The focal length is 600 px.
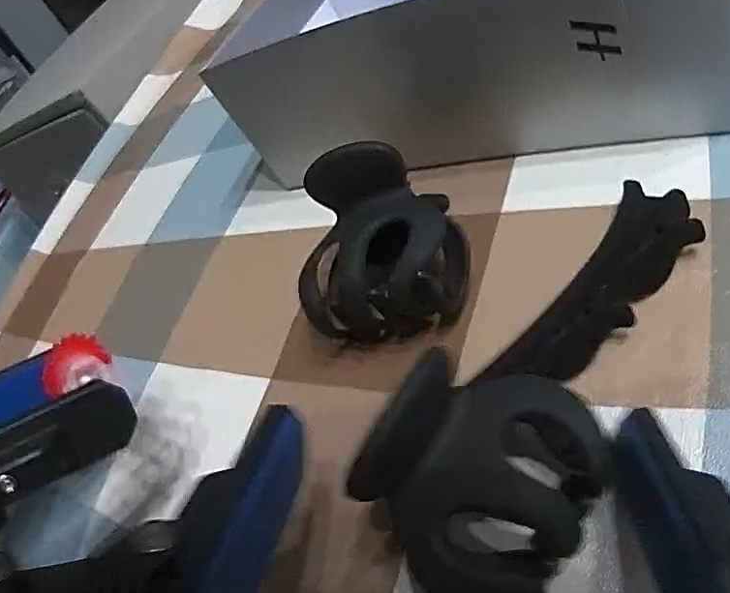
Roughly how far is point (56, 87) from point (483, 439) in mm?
575

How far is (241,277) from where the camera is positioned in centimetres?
22.7

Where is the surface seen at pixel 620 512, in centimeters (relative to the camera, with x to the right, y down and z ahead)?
(5.2, 4.6, 11.1)

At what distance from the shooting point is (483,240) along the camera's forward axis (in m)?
0.175

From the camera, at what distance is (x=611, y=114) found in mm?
160

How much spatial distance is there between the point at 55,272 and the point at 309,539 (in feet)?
0.891

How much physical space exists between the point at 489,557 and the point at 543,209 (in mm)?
106

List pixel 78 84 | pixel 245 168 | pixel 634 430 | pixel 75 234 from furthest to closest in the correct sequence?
pixel 78 84, pixel 75 234, pixel 245 168, pixel 634 430

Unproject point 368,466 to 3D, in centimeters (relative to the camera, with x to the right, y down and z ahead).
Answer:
(0.0, 3.1, 10.5)

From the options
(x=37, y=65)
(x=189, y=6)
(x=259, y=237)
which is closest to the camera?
(x=259, y=237)

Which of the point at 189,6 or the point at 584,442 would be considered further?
the point at 189,6

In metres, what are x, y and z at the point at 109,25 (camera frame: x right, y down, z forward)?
(-0.299, -0.294, 0.581)

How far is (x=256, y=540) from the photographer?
94mm

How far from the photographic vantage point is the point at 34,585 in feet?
0.242

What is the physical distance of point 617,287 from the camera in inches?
5.23

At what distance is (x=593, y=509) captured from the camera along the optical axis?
0.374 feet

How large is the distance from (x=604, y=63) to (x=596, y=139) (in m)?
0.029

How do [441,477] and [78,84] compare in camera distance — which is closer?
[441,477]

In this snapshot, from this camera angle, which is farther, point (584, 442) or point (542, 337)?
point (542, 337)

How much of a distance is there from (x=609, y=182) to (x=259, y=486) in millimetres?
129

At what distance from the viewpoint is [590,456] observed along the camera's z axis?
0.105 m

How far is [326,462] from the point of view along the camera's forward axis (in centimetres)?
15.7

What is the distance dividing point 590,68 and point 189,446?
17.0 cm
